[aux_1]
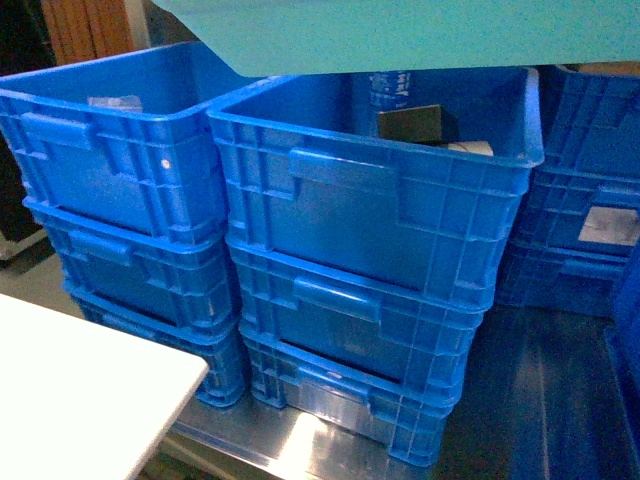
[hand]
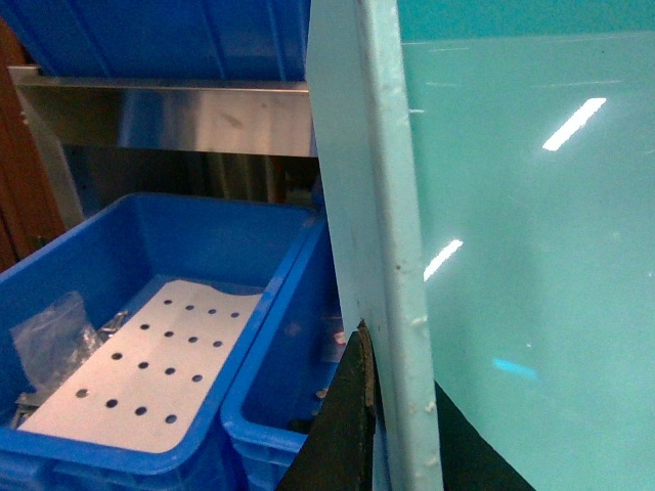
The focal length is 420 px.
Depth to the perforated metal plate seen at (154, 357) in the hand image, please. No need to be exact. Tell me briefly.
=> Estimated at 52 cm.
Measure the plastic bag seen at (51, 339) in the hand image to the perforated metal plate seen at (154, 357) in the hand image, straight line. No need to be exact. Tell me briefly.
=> Looks like 16 cm.
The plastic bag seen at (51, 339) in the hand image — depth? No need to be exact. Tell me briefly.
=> About 55 cm.
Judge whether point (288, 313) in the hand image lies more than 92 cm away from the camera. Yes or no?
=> No.
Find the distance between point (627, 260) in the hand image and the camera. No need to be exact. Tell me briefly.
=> Around 17 cm.
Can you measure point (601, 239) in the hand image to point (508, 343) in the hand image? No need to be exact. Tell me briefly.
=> Close to 6 cm.
